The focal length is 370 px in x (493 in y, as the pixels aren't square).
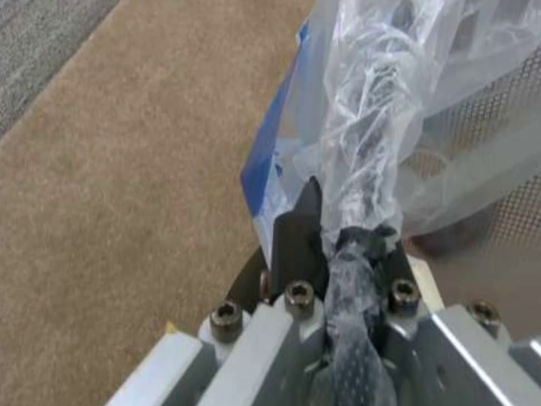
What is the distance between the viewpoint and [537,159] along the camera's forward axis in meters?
0.175

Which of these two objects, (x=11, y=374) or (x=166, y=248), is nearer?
(x=11, y=374)

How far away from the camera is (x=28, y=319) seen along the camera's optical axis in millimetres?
361

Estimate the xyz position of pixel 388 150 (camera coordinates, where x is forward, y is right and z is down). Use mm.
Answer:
(115, 38, -13)

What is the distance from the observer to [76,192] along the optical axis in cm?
43.5

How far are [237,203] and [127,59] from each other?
0.243 m

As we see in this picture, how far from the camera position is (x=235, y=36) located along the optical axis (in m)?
0.646

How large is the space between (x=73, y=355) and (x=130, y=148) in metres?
0.205

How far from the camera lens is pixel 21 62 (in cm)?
50.9

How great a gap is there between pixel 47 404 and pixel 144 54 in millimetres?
386

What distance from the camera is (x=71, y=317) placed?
0.370m

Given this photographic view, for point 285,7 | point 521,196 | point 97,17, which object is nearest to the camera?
point 521,196

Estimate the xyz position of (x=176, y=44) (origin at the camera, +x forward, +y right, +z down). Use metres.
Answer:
(0.596, -0.149, -0.190)

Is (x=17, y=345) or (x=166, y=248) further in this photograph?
(x=166, y=248)

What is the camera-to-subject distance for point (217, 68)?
23.38 inches

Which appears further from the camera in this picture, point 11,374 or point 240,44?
point 240,44

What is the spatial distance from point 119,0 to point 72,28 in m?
0.089

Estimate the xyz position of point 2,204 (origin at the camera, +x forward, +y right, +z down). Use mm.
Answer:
(409, -288, 1)

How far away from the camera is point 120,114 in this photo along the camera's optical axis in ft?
1.652

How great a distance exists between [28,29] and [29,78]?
0.078 metres

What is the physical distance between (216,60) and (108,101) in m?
0.177

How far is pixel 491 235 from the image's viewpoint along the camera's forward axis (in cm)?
19.9

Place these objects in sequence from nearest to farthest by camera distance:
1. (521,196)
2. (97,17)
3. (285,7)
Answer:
(521,196), (97,17), (285,7)
